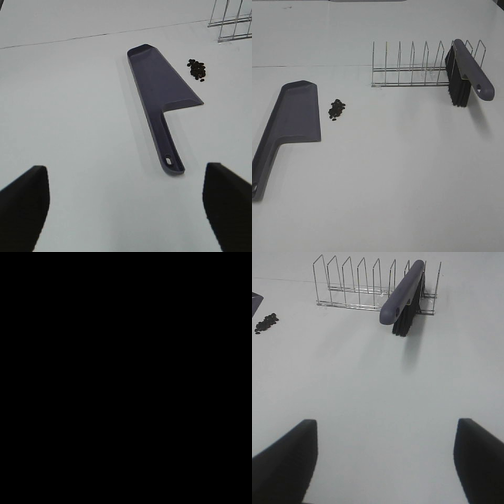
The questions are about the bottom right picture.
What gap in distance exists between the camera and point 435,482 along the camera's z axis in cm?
36.3

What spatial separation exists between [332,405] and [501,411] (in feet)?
0.93

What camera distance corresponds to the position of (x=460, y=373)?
496 millimetres

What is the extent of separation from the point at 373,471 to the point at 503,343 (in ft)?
1.27

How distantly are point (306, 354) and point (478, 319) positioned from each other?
15.86 inches

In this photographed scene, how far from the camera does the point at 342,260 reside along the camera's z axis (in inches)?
32.81

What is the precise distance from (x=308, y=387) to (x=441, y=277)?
0.52m

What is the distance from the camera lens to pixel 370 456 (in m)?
0.39

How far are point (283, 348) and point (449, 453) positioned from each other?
1.253 feet

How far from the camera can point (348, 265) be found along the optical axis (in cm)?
80.4

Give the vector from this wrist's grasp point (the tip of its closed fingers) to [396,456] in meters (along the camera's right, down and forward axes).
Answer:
(0.023, 0.088, 0.266)

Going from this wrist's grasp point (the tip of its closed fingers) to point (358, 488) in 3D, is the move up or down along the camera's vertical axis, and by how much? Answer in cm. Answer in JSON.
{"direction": "down", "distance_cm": 12.1}

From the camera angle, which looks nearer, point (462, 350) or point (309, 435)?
point (309, 435)

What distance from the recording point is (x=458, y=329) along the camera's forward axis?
23.25 inches

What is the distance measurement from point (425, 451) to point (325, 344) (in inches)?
12.05

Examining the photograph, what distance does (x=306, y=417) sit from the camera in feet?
1.43

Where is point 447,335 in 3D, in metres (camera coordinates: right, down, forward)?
(0.156, -0.095, 0.576)

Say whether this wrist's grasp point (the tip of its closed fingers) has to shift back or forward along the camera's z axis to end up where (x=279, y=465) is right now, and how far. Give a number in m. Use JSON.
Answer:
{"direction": "back", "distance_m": 0.039}

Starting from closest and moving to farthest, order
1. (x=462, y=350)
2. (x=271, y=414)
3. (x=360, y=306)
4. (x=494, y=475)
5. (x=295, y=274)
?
(x=494, y=475) < (x=271, y=414) < (x=462, y=350) < (x=360, y=306) < (x=295, y=274)

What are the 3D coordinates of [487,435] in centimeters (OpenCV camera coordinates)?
(4.1, 2.2, 10.0)

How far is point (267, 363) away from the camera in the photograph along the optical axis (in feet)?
1.70

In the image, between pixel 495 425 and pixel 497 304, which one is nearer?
pixel 495 425

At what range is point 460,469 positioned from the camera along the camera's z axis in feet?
0.38

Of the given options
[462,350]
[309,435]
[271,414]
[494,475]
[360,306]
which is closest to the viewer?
[494,475]

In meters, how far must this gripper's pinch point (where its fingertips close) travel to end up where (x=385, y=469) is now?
0.27

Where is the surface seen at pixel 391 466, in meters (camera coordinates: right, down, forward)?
(0.018, 0.126, 0.378)

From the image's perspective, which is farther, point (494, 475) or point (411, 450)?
point (411, 450)
